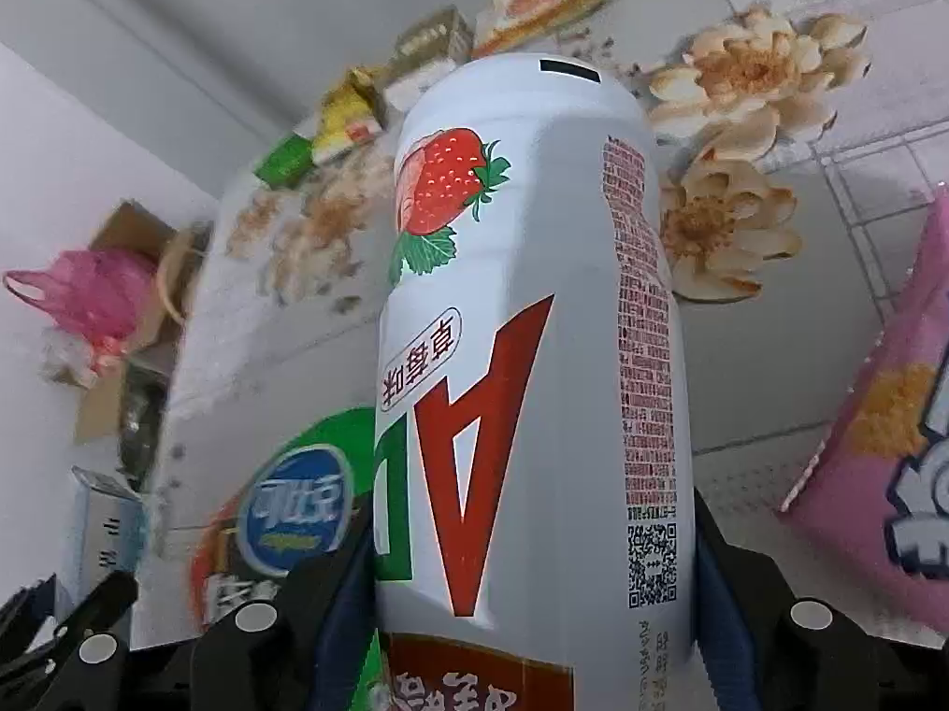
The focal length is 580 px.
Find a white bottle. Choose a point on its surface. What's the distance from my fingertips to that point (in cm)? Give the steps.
Where the fingertips would meet: pixel (542, 529), depth ≈ 12.9 cm
White bottle: pixel (534, 405), depth ≈ 8.9 cm
Forward = object depth − fingertip depth = 8.9 − 12.9 = -4.0 cm
Right of the fingertips ≈ -0.2 cm
Down from the fingertips ≈ -3.1 cm
Straight-line distance = √(forward² + right² + down²) = √((-4.0)² + (-0.2)² + (-3.1)²) = 5.1 cm
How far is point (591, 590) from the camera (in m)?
0.083
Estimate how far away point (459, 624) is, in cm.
8.2
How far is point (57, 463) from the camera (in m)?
1.050
